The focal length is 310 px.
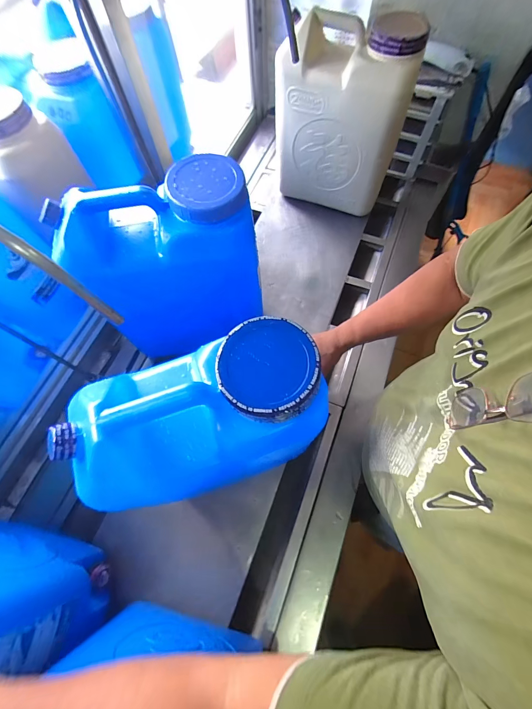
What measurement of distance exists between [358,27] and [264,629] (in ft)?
4.160

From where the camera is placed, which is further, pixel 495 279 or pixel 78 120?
pixel 78 120

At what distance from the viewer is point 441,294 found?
444 mm

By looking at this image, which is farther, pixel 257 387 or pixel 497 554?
pixel 257 387

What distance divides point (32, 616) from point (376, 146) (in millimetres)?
1122

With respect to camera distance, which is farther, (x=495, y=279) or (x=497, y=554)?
(x=495, y=279)

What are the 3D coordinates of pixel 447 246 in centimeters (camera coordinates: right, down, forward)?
(76.8, -45.6, 128.4)

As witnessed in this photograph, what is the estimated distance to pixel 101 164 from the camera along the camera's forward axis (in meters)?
0.774

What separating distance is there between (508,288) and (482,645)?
0.241 m

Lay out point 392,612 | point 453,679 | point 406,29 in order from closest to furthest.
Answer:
point 453,679, point 406,29, point 392,612

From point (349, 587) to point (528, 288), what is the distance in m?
1.301

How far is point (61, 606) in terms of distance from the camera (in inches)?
18.29

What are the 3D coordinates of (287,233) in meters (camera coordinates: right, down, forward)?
(0.070, -0.380, 0.968)

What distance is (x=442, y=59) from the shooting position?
0.790 metres

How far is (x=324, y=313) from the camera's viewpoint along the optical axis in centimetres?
84.4

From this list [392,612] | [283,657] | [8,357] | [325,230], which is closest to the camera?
[283,657]

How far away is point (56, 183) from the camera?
0.708 m

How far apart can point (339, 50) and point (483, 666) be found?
1.016m

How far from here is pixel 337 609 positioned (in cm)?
111.6

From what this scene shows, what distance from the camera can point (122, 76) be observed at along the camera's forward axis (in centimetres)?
62.1

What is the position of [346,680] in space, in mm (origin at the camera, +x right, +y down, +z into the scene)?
(50, 198, 188)

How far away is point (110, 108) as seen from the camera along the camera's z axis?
26.76 inches

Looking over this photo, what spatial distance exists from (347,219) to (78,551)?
1079mm
